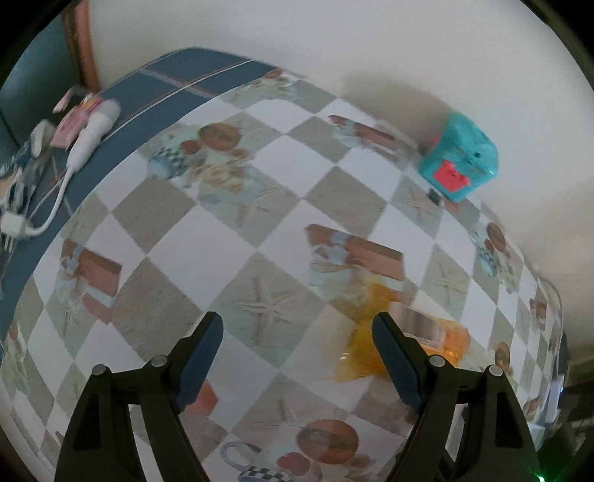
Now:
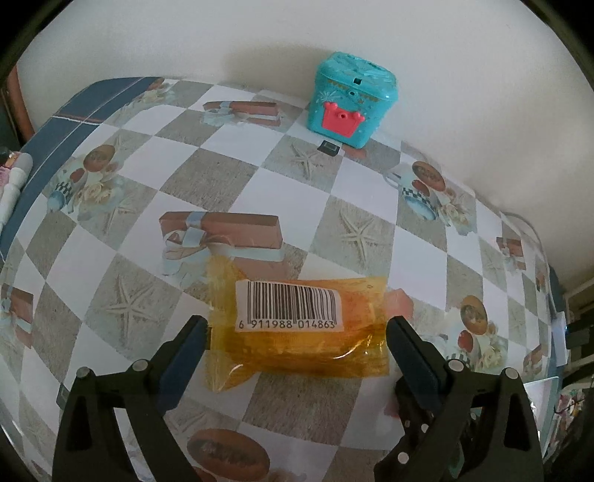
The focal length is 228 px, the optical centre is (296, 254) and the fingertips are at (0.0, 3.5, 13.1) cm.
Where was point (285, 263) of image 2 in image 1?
[404, 294]
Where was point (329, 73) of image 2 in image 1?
[459, 140]
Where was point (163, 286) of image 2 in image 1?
[308, 294]
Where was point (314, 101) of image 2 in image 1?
[434, 154]
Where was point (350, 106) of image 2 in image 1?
[463, 170]
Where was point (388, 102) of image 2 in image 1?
[491, 177]
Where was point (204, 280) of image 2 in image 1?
[345, 296]
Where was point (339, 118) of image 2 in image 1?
[450, 175]
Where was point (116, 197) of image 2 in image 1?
[250, 190]
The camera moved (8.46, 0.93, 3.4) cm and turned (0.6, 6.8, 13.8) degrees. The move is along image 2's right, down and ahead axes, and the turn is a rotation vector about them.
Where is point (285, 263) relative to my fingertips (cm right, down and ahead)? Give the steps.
Same point in image 1: (404, 294)
Lens distortion: too large to triangulate
Depth ~ 15.6 cm
Right of the camera = (x - centre x) * depth / focal length = (285 - 296) * 15.6 / 228 = -0.8 cm
Down from the camera = (y - centre y) * depth / focal length = (263 - 254) * 15.6 / 228 = 0.6 cm
From the fingertips = (right, down, depth) - fingertips = (-0.8, 0.6, 15.6) - (0.0, 3.5, 13.1) = (-0.8, -2.9, 2.5) cm
Between the fingers? no
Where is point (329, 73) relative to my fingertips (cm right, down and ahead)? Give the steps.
Same point in image 1: (459, 140)
Lens distortion: too large to triangulate
Depth ~ 15.3 cm
Right of the camera ~ 3.0 cm
Down from the camera ~ -16.1 cm
From the fingertips = (right, down, depth) - fingertips = (3.0, -16.1, 15.3) - (0.0, 3.5, 13.1) = (3.0, -19.6, 2.2) cm
Between the fingers? no
